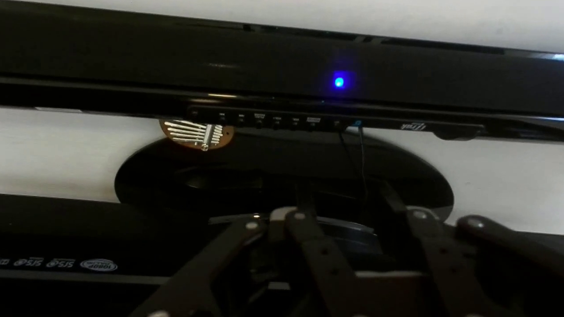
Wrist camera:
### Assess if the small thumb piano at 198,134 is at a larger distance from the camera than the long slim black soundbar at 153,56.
Yes.

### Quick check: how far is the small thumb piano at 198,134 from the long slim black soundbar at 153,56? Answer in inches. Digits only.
3.6

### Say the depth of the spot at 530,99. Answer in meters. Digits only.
0.252

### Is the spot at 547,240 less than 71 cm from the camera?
Yes.

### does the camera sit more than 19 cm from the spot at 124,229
Yes.

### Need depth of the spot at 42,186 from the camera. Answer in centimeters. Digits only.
37.8

